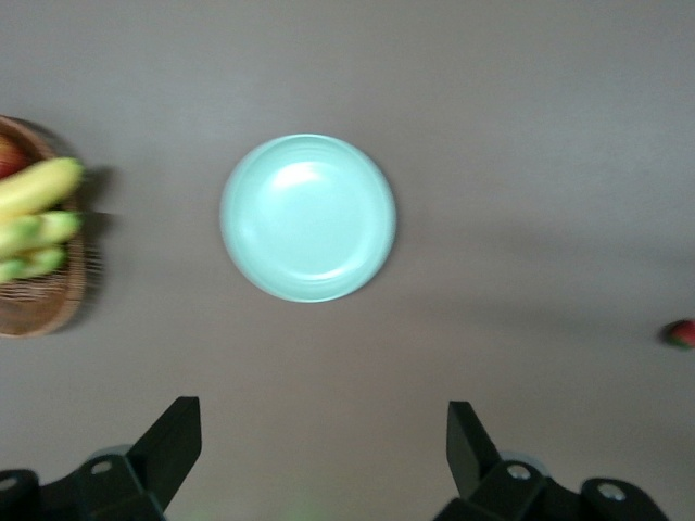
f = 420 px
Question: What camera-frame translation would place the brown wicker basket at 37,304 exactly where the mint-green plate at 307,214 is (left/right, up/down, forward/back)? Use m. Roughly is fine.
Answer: 0.37 right, 0.11 up, 0.04 back

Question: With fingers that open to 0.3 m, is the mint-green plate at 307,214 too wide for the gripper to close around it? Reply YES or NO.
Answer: NO

